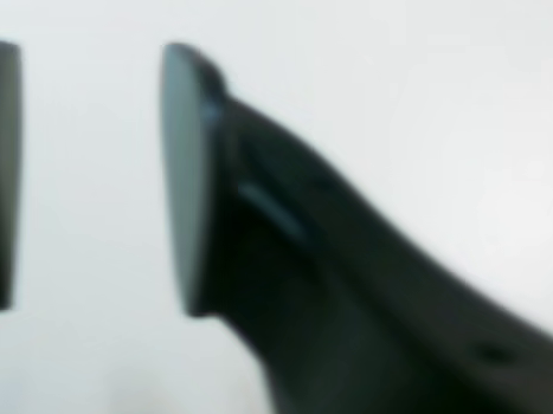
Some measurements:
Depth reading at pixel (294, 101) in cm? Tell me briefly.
Approximately 22.9cm.
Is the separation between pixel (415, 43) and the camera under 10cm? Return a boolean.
False
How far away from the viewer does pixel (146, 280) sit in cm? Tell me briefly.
Depth: 22.2cm.
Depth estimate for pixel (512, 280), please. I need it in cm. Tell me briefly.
Close to 26.1cm.
